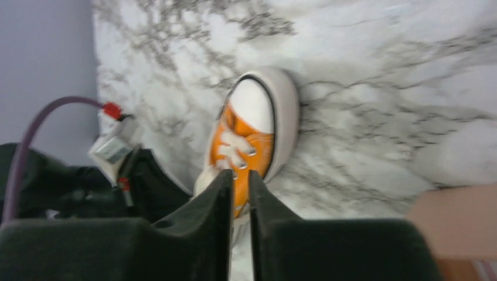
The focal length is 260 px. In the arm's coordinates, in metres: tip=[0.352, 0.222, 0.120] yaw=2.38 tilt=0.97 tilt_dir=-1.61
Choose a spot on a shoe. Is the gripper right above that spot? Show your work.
Shoe: at (252, 140)
Spot straight below the gripper: (328, 144)
Gap right in the image ~ -0.049 m
Gap up in the image ~ 0.004 m
Image right, in the arm's axes = (cos(yaw), sin(yaw)) = (cos(2.38), sin(2.38)) = (-0.724, 0.690)
Image up, in the arm's axes = (-sin(yaw), cos(yaw)) = (-0.690, -0.724)
Move = gap right * image right + gap up * image up = -0.049 * (-0.724, 0.690) + 0.004 * (-0.690, -0.724) = (0.033, -0.037) m
Target = tip + move = (0.352, 0.222) + (0.033, -0.037) = (0.385, 0.185) m
Distance to move = sqrt(0.033**2 + (-0.037)**2) = 0.050 m
Lined up (within 0.02 m)? 0.050 >= 0.02, so no
